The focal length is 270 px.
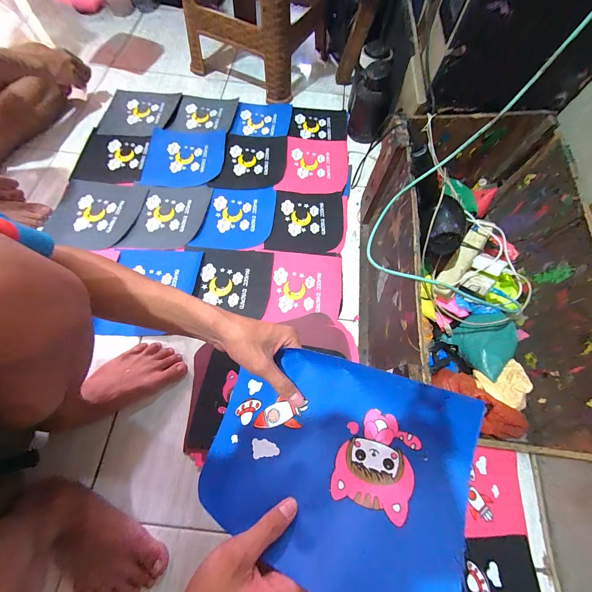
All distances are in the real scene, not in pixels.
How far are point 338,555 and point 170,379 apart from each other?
1.371ft

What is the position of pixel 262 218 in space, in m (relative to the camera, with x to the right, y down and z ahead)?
(-0.089, -0.206, 0.701)

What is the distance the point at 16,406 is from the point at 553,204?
82.3 cm

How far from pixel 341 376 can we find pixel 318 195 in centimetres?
55.9

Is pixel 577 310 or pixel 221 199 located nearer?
pixel 577 310

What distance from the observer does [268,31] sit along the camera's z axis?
0.789 metres

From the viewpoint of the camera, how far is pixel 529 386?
0.489 m

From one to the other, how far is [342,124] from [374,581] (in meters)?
1.033

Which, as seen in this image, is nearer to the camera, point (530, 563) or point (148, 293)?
point (148, 293)

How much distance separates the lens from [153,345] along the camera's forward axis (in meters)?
0.552

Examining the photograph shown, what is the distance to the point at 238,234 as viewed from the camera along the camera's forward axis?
68.3 cm

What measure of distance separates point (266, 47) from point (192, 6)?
0.356m

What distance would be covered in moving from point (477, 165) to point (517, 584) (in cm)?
83.2

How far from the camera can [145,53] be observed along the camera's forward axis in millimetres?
1173

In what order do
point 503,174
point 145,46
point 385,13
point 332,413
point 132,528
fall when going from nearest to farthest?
point 332,413 → point 132,528 → point 503,174 → point 385,13 → point 145,46

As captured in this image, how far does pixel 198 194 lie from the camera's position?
2.391 feet

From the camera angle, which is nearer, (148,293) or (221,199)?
(148,293)

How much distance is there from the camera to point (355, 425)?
297 mm

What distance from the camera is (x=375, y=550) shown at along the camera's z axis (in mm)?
231

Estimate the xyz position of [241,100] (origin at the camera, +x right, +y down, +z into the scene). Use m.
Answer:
(-0.188, -0.679, 0.920)

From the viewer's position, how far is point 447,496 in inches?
9.54

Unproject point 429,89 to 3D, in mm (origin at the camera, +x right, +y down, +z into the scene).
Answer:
(273, -421, 541)

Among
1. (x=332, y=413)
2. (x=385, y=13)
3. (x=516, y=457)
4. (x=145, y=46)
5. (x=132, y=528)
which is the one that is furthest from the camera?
(x=145, y=46)
